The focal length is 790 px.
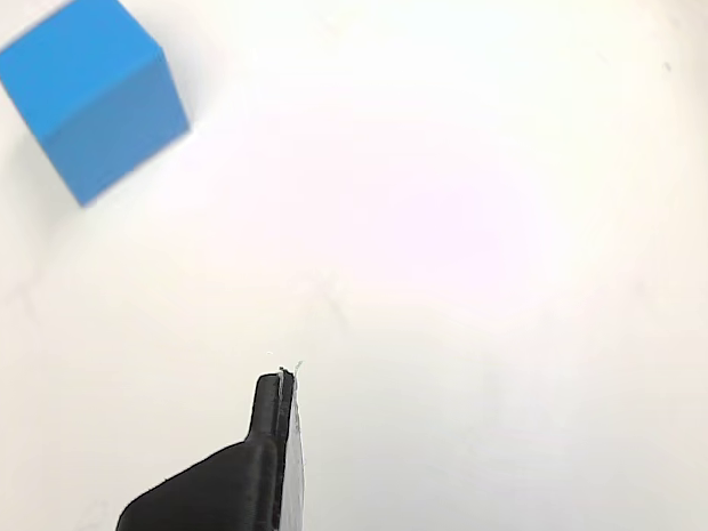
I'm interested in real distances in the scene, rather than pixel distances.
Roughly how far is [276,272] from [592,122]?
0.13 meters

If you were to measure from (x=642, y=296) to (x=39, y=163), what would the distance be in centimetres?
23.0

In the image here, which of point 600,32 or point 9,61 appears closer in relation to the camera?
point 9,61

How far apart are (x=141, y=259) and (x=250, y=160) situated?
5.3cm

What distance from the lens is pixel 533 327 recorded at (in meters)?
0.25

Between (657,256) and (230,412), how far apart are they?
15.6cm

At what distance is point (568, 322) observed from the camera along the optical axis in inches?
9.97

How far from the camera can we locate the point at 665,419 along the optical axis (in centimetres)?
23.9

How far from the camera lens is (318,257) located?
0.867 ft

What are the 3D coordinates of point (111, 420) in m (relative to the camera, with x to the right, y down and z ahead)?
(-0.080, 0.051, 0.242)

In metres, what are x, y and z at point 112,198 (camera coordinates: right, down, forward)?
(-0.088, -0.025, 0.275)

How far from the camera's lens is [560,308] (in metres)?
0.26

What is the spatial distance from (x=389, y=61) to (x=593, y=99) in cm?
8.1

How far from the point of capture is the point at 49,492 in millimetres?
231

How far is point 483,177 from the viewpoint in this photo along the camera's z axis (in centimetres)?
27.6

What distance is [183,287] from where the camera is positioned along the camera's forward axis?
260 mm

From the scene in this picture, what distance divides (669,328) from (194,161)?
0.588 ft

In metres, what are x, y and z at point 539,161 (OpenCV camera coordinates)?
(0.067, -0.038, 0.279)

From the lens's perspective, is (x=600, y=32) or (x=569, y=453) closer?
(x=569, y=453)

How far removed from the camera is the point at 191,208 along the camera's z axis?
272 mm
